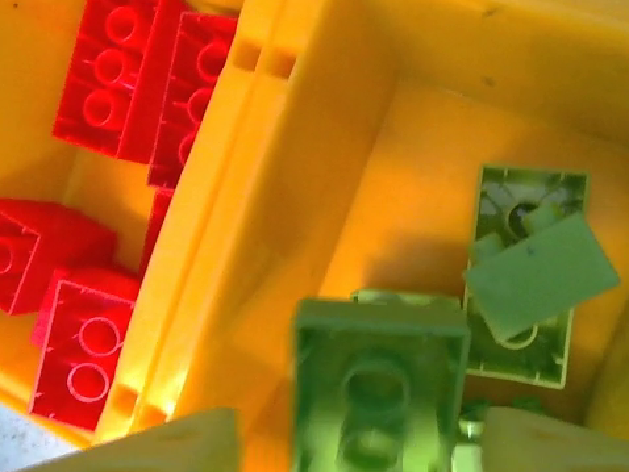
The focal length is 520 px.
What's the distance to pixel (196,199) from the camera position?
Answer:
12.2 cm
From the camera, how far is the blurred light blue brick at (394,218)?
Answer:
No blurred light blue brick in view
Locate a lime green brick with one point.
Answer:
(375,421)
